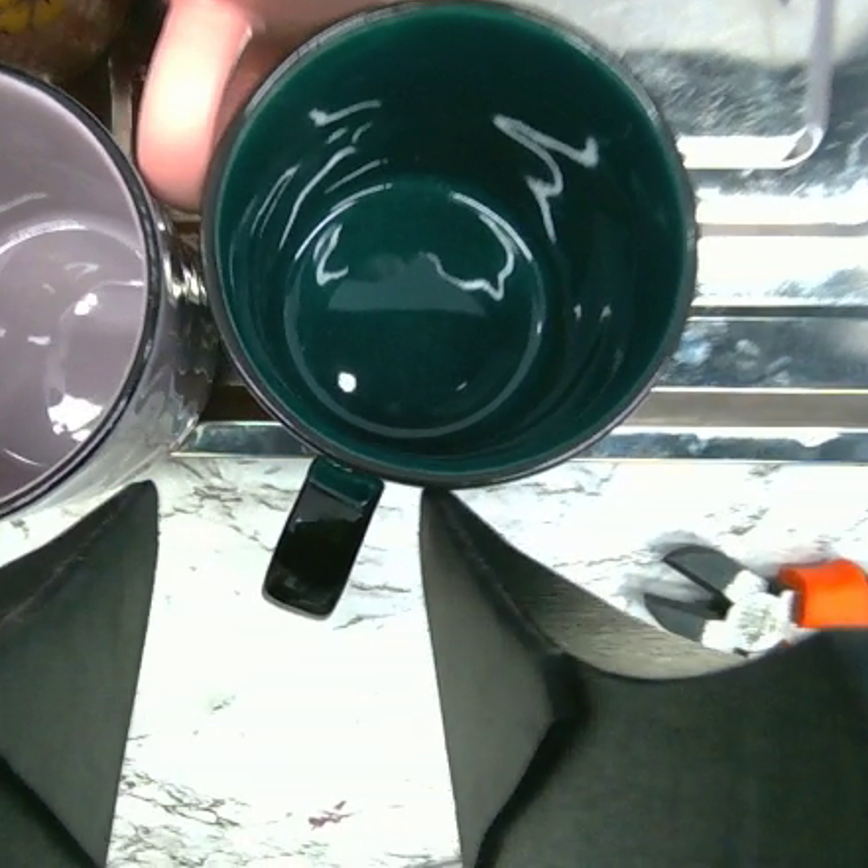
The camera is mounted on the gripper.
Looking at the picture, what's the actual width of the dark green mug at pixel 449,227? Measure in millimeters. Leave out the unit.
83
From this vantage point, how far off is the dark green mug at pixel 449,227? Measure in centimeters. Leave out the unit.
21.3
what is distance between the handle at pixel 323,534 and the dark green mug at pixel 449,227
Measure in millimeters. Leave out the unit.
102
